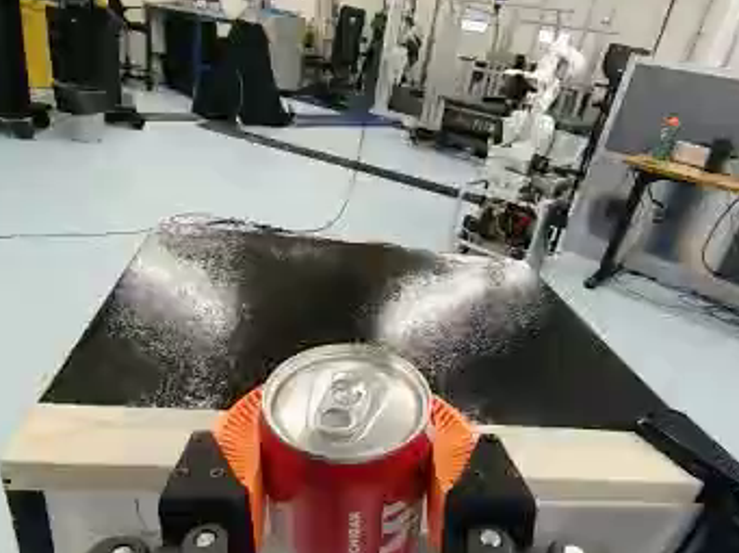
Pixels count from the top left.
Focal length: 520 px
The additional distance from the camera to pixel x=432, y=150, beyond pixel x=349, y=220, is 3.09 meters.
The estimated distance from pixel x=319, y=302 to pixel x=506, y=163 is 2.58 meters.
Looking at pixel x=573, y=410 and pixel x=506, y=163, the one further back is pixel x=506, y=163.
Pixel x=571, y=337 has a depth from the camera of 0.51 meters.
